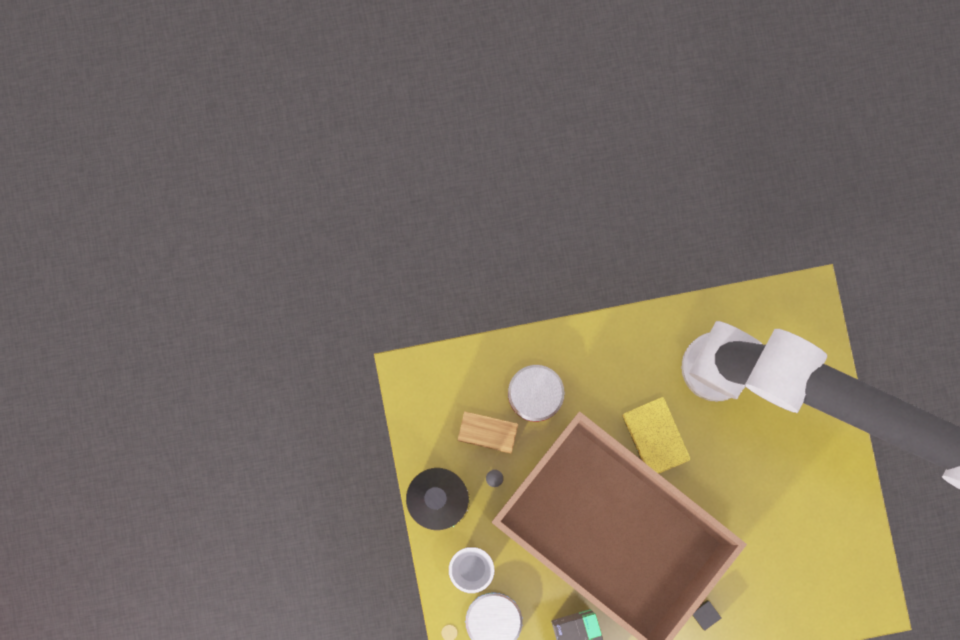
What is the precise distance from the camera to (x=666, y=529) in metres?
2.957

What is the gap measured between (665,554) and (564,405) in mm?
272

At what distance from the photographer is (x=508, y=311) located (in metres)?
3.748

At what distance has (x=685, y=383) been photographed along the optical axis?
2983 mm

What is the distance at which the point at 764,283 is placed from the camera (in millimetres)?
2997

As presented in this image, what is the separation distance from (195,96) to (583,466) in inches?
50.13

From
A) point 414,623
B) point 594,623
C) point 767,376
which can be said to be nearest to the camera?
point 767,376

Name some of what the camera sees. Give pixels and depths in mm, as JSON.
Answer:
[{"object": "block", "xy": [706, 615], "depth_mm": 2915}]

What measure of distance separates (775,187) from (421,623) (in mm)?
1078

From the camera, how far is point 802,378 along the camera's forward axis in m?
2.605

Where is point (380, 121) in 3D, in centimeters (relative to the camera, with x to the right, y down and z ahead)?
(-19.3, -38.6, 378.7)

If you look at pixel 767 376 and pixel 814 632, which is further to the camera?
pixel 814 632

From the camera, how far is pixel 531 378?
2.949 metres

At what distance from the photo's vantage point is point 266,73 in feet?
12.459

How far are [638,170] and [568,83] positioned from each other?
218 millimetres

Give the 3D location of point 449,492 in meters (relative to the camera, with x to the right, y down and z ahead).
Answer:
(-0.042, 0.238, 2.692)

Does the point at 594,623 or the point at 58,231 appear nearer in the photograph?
the point at 594,623

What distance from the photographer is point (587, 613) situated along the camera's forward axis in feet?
9.381
